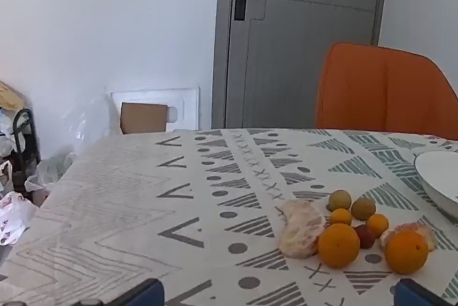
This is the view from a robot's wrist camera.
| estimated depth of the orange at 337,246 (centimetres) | 30.3 |
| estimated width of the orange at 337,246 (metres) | 0.038 |
